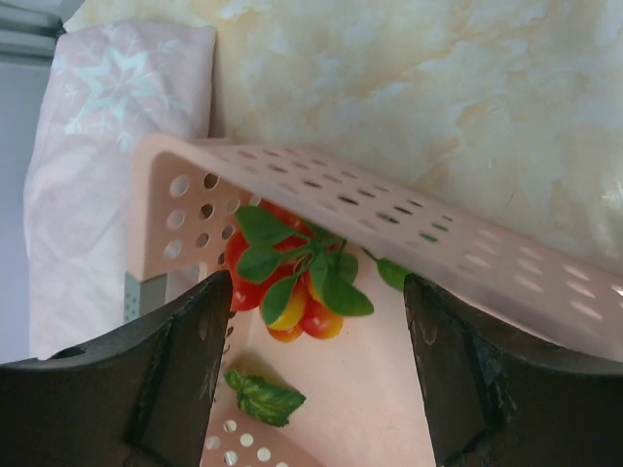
Range to the loose leaf near (263, 398)? No need to be exact. Reply in plain English. 9 inches from the camera.
What distance is there between the spot at pixel (503, 103) and the loose leaf near (263, 398)? No need to be exact. Reply in plain English. Just about 8 inches.
Let me know the depth of the pink cloth near (96, 147). No need to be exact. Reply in plain English. Looks like 7 inches.
